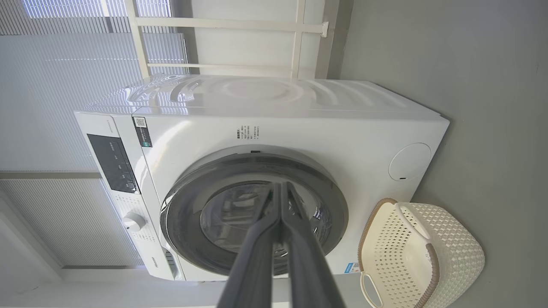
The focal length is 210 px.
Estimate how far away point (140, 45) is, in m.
0.930
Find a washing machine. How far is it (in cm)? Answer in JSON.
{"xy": [198, 137], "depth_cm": 41.2}
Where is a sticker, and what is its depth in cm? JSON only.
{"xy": [248, 133], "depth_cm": 41.3}
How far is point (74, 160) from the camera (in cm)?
125.0
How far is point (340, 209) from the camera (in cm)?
47.8
